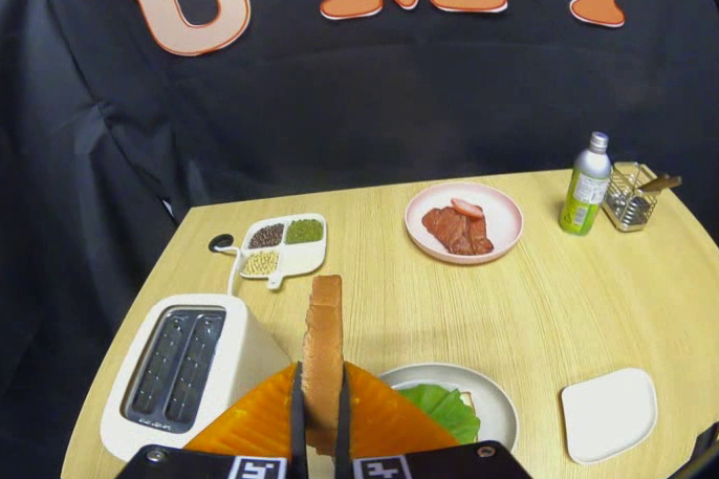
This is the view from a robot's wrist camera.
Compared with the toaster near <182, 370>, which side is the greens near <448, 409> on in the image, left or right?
right
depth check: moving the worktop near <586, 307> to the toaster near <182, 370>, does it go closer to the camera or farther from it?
closer
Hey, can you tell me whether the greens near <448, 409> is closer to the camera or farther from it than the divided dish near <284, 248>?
closer
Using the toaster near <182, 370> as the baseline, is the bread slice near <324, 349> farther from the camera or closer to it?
closer
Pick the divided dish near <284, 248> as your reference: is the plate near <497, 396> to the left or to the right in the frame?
right
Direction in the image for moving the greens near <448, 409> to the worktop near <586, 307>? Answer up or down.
up
